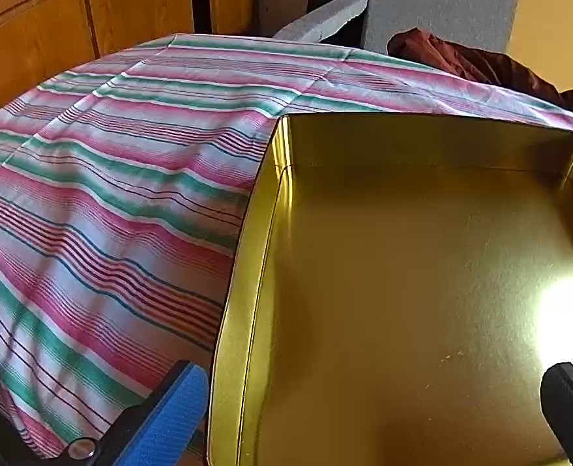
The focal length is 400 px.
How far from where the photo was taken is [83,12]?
710 mm

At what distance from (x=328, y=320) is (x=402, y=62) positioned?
408 millimetres

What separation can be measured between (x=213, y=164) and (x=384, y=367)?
0.782 feet

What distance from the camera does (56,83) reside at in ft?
1.979

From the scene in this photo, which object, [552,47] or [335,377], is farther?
[552,47]

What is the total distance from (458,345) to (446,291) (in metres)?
0.041

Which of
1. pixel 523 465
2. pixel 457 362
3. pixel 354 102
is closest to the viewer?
pixel 523 465

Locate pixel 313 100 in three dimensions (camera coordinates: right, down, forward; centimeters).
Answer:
(2.6, -15.1, 44.1)

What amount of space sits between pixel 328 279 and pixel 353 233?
0.047 metres

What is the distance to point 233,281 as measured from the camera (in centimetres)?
20.4

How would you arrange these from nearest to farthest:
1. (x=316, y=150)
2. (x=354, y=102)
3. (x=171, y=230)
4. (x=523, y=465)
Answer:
1. (x=523, y=465)
2. (x=171, y=230)
3. (x=316, y=150)
4. (x=354, y=102)

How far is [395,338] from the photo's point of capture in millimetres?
224

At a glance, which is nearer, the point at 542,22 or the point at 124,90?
the point at 124,90

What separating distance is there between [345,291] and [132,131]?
32.5cm

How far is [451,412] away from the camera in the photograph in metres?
0.187

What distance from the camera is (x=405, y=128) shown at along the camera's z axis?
31.7 cm

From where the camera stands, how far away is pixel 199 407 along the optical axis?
0.106 m

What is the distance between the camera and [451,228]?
11.10 inches

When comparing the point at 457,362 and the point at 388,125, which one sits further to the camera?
the point at 388,125

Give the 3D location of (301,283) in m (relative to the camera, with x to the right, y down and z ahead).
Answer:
(0.010, 0.033, 0.260)

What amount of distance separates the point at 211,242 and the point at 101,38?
77.8 cm

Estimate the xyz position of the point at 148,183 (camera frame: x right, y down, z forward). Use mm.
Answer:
(-131, -46, 359)

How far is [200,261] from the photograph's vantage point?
0.930ft
